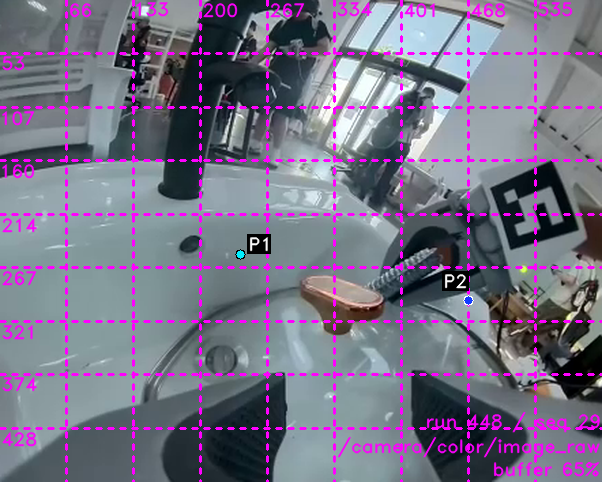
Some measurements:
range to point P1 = 24 centimeters
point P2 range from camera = 25 centimeters
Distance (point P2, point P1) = 34 centimeters
